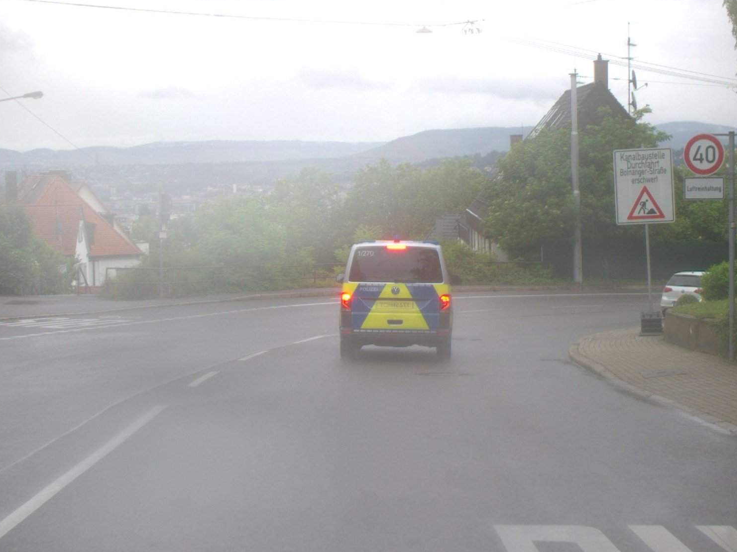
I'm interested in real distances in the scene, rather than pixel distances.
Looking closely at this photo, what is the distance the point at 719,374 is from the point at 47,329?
55.2 ft

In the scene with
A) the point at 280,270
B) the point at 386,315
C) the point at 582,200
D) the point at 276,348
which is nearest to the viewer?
the point at 386,315

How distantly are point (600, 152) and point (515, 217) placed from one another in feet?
17.5

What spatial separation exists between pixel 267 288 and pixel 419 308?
25.7m

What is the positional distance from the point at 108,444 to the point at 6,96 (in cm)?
4251

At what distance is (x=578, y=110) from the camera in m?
78.4

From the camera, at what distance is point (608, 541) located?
30.3 ft

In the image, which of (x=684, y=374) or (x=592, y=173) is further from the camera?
(x=592, y=173)

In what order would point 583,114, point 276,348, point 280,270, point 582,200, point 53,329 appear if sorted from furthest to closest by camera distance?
point 583,114 → point 582,200 → point 280,270 → point 53,329 → point 276,348

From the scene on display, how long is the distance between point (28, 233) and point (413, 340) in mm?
29898

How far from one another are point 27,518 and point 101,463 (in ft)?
8.94

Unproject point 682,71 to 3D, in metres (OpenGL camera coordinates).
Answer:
(4.42, 2.88, -24.00)

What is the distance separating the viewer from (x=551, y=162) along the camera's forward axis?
71157 mm

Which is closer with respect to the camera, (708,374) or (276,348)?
(708,374)

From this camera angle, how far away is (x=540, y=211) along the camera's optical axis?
68.6 m

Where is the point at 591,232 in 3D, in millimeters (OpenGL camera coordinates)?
(9015, 1735, -68993)

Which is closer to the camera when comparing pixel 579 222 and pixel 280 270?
pixel 280 270

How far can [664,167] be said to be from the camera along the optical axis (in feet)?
119

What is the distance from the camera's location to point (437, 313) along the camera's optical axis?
26963mm

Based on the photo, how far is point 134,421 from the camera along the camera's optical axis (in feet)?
51.8

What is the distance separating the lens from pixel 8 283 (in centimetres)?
5449

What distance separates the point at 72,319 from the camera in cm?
3815

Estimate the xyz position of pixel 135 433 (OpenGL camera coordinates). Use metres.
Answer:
(-2.04, -1.37, -14.82)
